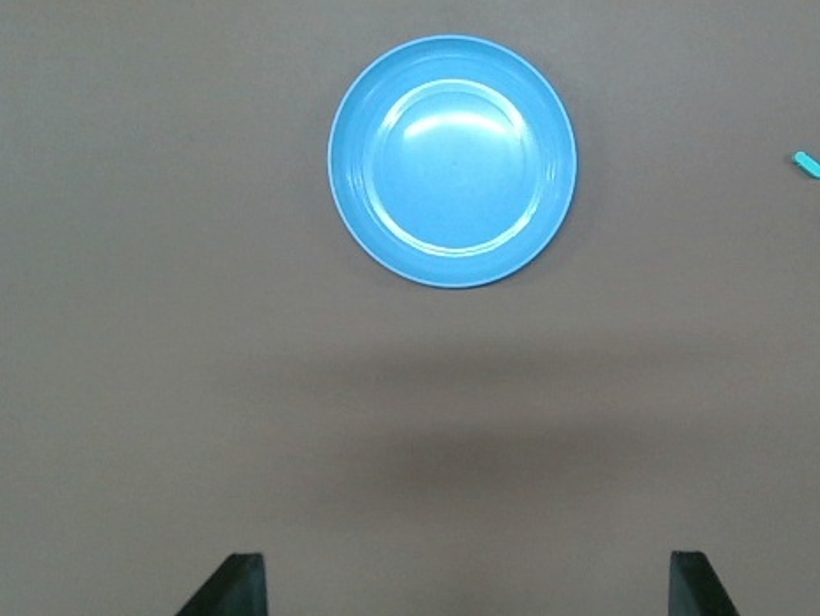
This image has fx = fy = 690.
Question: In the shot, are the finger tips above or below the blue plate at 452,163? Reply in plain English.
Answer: In the shot, the finger tips are below the blue plate at 452,163.

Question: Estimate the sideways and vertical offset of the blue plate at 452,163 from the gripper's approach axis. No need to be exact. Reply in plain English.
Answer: To line the gripper up with the blue plate at 452,163 in its own frame, it should move 4 cm to the left and 15 cm up.

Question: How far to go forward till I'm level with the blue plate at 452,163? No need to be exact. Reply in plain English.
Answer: The fingertips would come level with the blue plate at 452,163 after a forward move of 42 cm.

